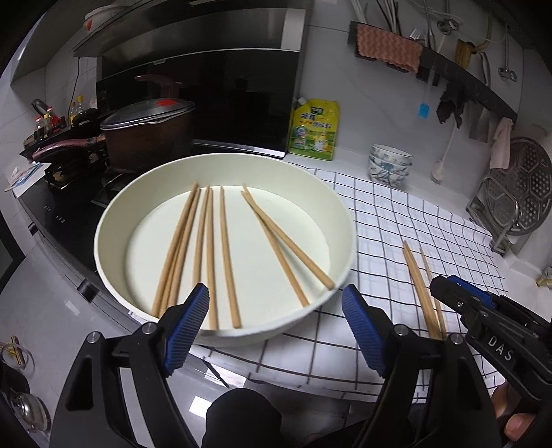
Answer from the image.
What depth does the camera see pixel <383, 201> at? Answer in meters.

0.424 meters.

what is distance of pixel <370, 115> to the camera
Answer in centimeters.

48.8 centimeters.

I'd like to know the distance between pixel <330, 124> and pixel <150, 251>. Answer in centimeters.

53.8 centimeters.

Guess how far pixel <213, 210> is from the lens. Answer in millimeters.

297 millimeters.

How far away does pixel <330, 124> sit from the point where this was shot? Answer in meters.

0.525 meters.

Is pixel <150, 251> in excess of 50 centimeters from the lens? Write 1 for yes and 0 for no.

0

